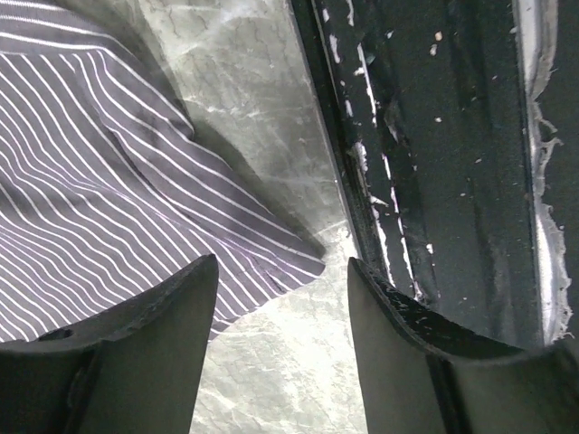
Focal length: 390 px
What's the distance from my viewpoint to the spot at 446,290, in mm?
About 171 mm
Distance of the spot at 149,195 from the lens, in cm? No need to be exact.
About 17 cm
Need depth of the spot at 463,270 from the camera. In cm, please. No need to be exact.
About 17 cm
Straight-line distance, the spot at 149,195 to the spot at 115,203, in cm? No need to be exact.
About 2 cm
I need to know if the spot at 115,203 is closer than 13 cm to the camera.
No
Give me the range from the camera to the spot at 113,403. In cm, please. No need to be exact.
About 7 cm
